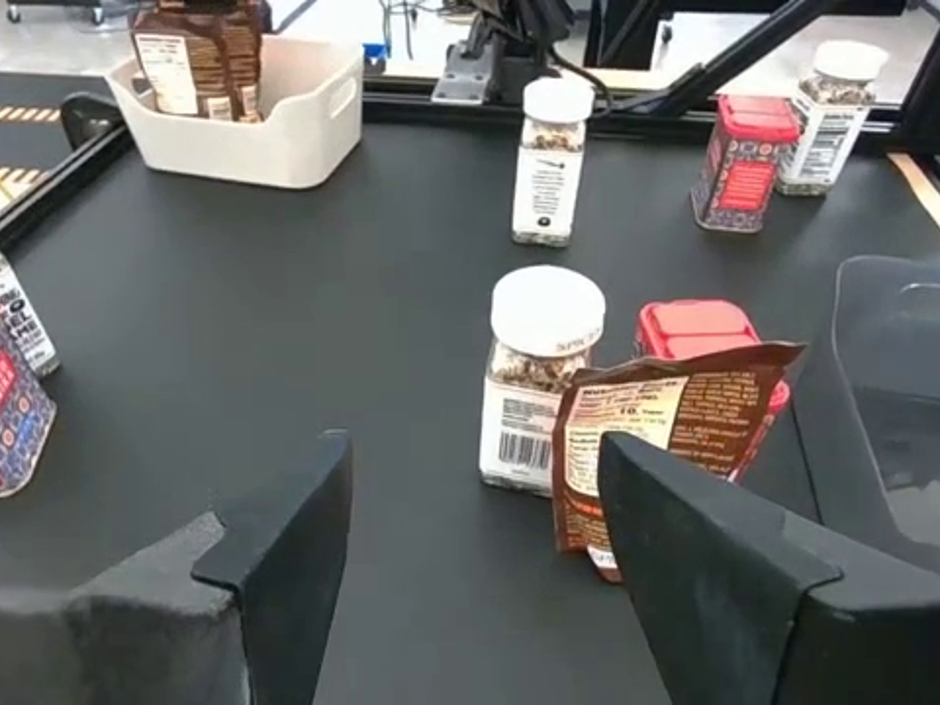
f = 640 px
If the robot's other arm moved the white-lidded jar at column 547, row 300 into line with this gripper, toward which side of the image would it move it?
=> left
In this image, should the gripper shift left or right to widen the gap between itself and the brown packet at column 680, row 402?
=> left
